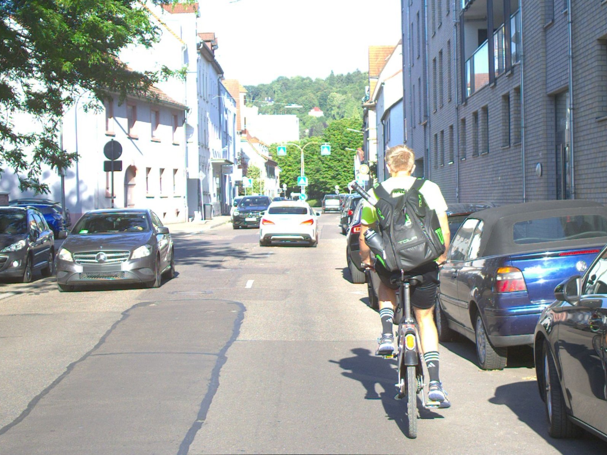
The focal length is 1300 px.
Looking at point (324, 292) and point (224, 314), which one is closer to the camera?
point (224, 314)

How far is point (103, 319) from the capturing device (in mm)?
17182

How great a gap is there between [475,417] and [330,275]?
16.5 m

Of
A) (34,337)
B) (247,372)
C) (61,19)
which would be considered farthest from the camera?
(61,19)

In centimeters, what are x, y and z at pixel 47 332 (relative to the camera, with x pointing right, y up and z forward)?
(-309, -126, 1567)

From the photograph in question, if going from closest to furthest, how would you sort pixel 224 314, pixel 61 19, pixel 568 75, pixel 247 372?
pixel 247 372
pixel 224 314
pixel 61 19
pixel 568 75

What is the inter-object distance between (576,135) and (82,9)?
1051 centimetres

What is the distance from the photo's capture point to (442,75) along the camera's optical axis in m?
50.5

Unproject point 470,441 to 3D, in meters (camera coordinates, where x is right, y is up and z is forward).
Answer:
(1.06, -1.35, 8.29)

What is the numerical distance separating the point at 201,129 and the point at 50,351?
64986mm

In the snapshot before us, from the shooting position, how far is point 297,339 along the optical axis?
47.1ft

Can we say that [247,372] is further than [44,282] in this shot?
No

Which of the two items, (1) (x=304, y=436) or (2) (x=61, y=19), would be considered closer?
(1) (x=304, y=436)

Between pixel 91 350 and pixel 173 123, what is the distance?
58375mm

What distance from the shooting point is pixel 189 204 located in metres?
74.2

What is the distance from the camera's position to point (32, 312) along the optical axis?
1856cm

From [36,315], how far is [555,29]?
41.7 feet

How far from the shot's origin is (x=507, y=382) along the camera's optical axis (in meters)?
10.8

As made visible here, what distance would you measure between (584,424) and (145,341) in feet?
22.6

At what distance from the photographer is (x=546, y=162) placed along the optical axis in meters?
26.7

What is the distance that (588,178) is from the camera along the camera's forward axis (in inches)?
882

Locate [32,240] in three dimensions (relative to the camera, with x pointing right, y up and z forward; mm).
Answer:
(-5360, -248, 25630)

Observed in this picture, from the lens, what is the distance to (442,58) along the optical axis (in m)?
50.4
